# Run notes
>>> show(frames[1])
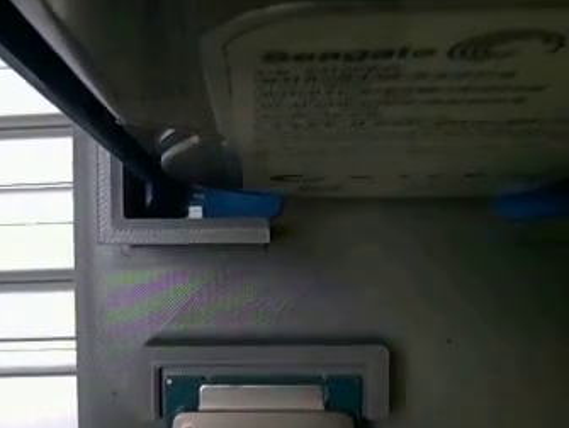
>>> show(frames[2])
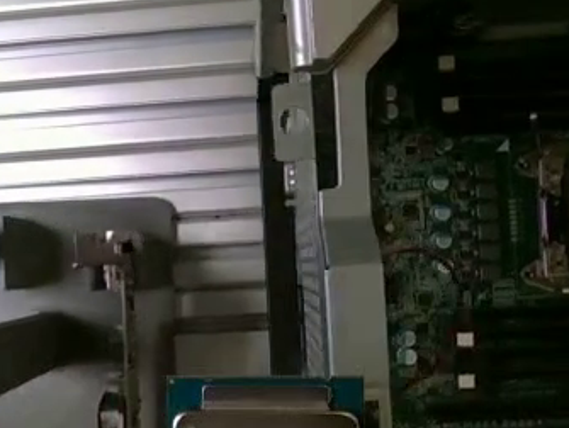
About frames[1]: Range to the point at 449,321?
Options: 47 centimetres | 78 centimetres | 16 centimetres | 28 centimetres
16 centimetres
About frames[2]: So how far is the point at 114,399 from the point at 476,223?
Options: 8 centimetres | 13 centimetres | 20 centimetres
20 centimetres
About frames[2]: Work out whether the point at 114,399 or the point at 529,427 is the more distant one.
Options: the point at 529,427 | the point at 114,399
the point at 529,427
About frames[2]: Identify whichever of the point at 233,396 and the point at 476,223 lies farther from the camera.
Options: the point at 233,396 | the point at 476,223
the point at 476,223
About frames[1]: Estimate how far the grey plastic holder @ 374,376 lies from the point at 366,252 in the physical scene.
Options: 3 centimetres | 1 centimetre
3 centimetres
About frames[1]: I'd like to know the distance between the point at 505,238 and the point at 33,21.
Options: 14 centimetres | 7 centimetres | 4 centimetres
14 centimetres
